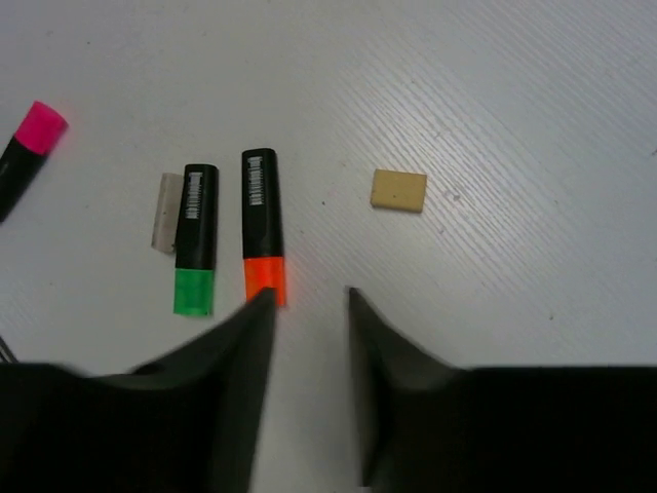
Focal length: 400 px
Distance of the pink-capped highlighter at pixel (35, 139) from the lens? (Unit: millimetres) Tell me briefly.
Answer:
Its depth is about 305 mm.
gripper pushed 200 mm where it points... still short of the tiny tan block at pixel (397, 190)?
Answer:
Nope
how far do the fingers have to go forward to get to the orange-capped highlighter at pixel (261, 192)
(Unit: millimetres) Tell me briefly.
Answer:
117 mm.
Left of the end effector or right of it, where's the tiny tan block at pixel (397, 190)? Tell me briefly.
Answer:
Confirmed: right.
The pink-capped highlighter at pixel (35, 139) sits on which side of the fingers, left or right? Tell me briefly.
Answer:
From what I can see, left.
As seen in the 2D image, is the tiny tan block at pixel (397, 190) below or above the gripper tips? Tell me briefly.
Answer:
The tiny tan block at pixel (397, 190) appears above the gripper tips in the 2D image.
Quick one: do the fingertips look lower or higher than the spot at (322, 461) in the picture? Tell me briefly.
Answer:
The fingertips are higher in the picture.
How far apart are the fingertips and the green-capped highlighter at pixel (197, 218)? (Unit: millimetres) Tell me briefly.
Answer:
I estimate 156 mm.
